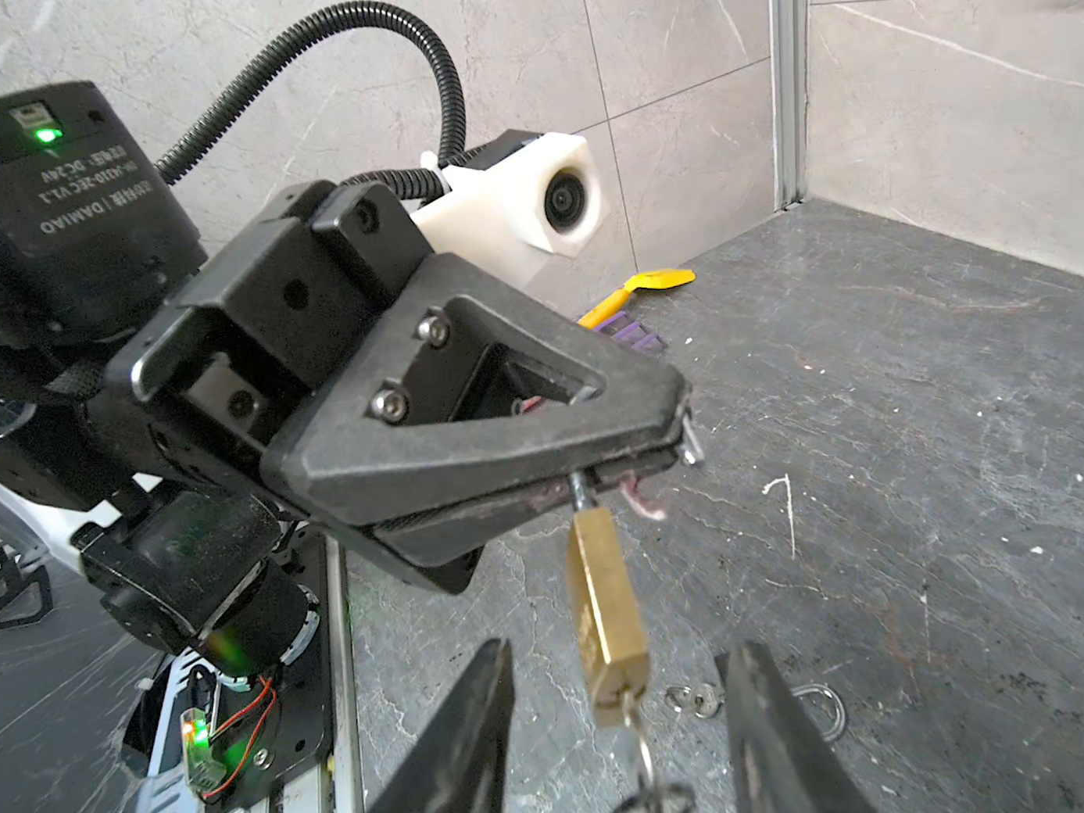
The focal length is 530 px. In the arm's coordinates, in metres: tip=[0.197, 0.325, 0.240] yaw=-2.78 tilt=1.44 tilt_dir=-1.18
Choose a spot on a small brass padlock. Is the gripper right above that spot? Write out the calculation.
Small brass padlock: at (607, 607)
Going straight down, the gripper lands at: (614, 662)
Gap right in the picture ≈ 0.002 m
Gap up in the picture ≈ -0.001 m
Picture right, in the arm's axes = (cos(yaw), sin(yaw)) = (cos(-2.78), sin(-2.78)) = (-0.935, -0.354)
Picture up, in the arm's axes = (-sin(yaw), cos(yaw)) = (0.354, -0.935)
Move = gap right × picture right + gap up × picture up = 0.002 × (-0.935, -0.354) + (-0.001) × (0.354, -0.935) = (-0.002, 0.000) m
New position = tip + move = (0.197, 0.325) + (-0.002, 0.000) = (0.195, 0.325) m
Distance to move = √((-0.002)² + 0.000²) = 0.002 m
Lined up (within 0.02 m)? 0.002 < 0.02, so yes
